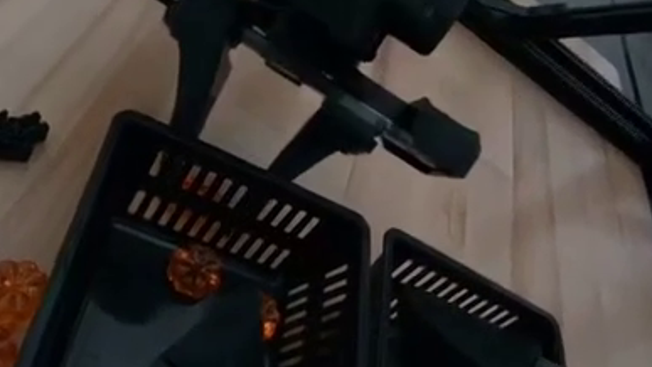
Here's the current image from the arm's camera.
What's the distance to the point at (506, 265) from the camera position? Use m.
The depth is 0.377 m.
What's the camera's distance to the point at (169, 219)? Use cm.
Depth: 23.4 cm.
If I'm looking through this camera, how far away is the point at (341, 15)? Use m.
Approximately 0.188 m.
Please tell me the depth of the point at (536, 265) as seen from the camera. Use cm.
Looks like 39.8 cm.
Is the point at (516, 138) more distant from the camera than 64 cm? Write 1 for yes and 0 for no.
0
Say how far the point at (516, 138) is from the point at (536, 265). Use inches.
They're about 5.0 in apart.
